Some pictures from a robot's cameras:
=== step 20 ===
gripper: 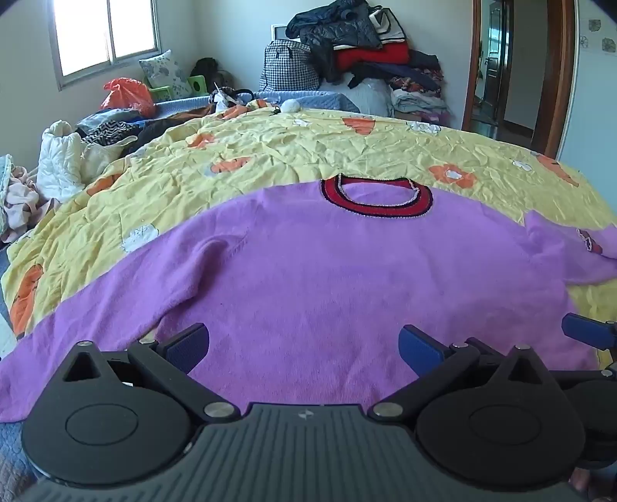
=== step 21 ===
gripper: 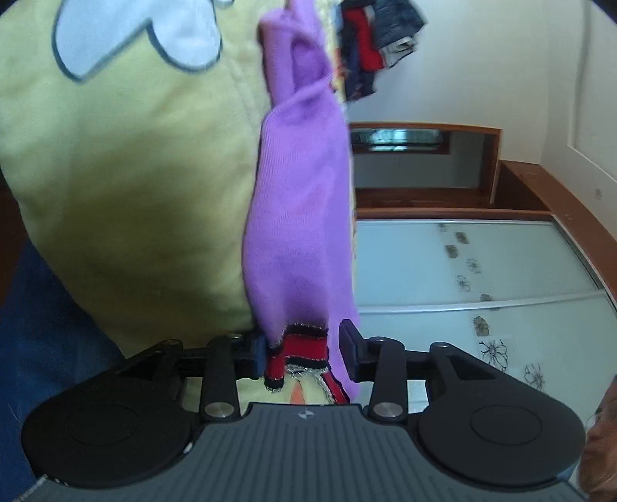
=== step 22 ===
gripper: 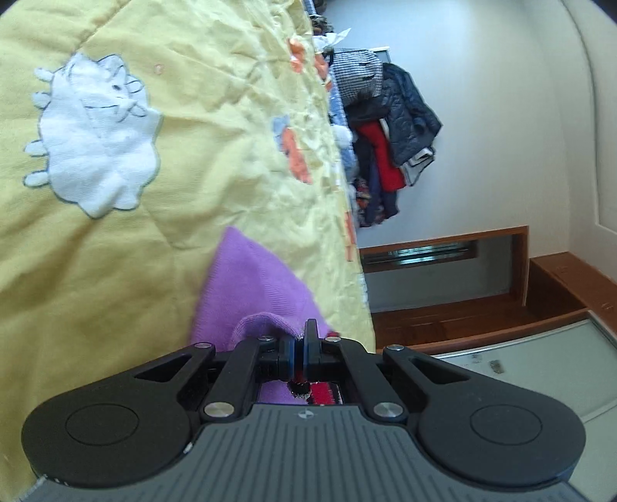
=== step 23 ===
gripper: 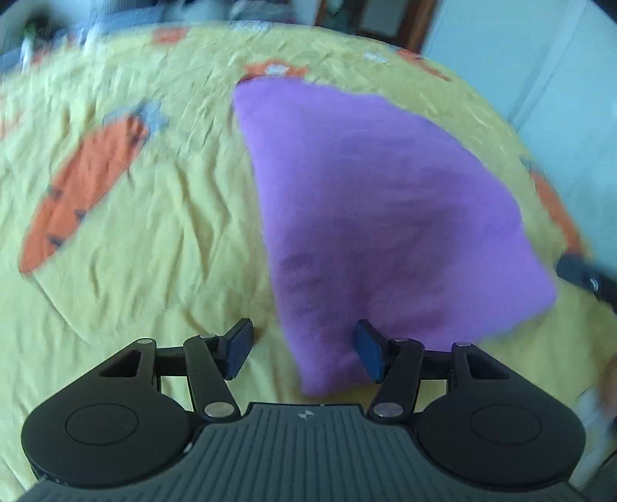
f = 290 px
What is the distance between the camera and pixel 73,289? 14.1 centimeters
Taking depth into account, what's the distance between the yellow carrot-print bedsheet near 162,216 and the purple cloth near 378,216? 14.7 centimeters
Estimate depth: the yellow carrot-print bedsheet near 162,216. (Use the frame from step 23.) 18.2 centimeters
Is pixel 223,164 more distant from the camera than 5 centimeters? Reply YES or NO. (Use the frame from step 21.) YES
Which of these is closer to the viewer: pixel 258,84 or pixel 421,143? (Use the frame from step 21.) pixel 258,84
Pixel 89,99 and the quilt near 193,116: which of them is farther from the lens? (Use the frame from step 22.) the quilt near 193,116
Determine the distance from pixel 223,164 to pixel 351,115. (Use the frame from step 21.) 265.5 centimeters
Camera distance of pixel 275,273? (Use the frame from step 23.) 15.9 centimeters
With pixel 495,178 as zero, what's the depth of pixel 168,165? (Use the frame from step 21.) -237.2 centimeters
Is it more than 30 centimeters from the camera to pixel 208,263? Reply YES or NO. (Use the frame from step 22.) NO
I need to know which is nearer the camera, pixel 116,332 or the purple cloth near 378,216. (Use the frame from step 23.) pixel 116,332
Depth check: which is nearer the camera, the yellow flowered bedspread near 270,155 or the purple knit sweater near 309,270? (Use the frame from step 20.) the purple knit sweater
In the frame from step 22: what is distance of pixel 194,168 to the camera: 13.2 centimeters
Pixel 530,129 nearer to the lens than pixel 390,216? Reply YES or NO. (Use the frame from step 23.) NO
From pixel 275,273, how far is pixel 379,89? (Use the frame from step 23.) 35.1 centimeters
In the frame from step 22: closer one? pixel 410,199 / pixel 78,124 pixel 78,124
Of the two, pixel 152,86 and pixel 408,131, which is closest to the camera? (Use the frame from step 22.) pixel 152,86
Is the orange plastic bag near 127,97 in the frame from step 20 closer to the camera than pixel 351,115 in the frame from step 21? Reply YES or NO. YES
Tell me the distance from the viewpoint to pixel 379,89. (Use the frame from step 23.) 36.2 centimeters
